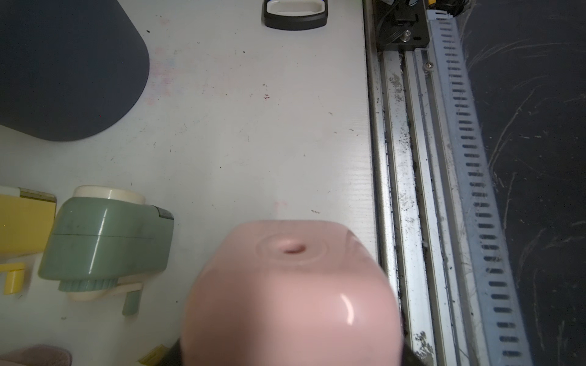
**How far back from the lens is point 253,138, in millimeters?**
257 mm

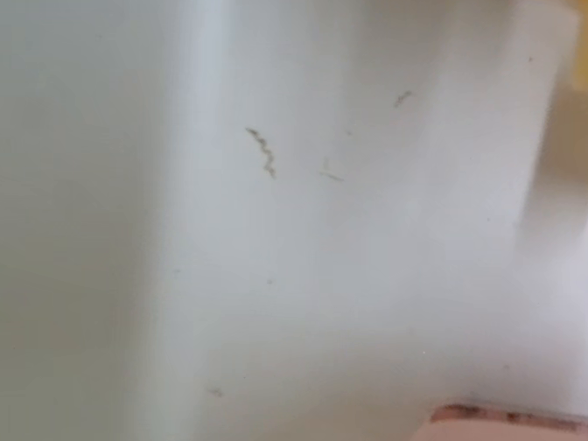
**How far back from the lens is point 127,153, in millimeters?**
144 mm

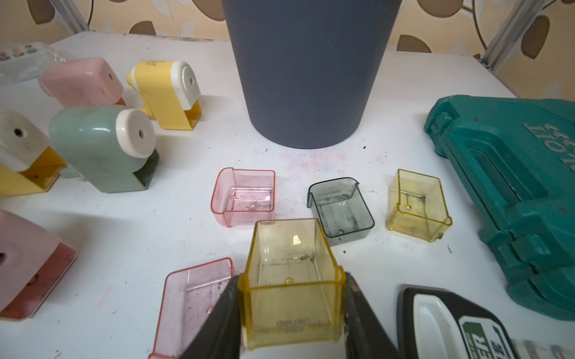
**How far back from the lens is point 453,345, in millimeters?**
143 mm

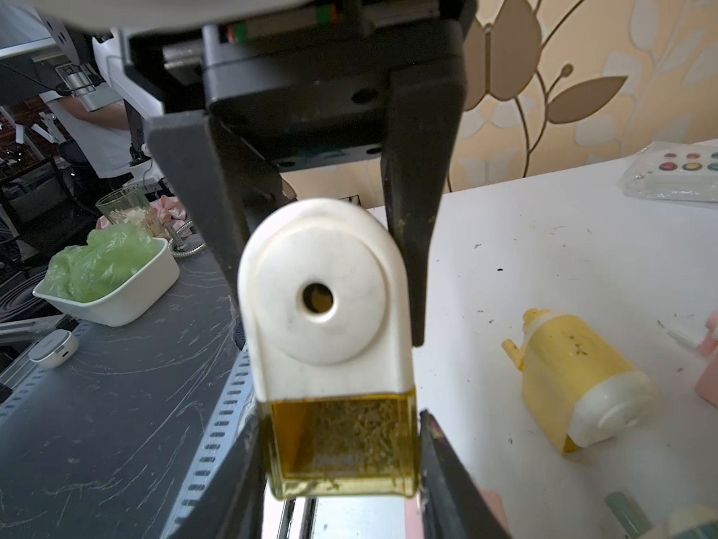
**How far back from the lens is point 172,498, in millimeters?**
275 mm

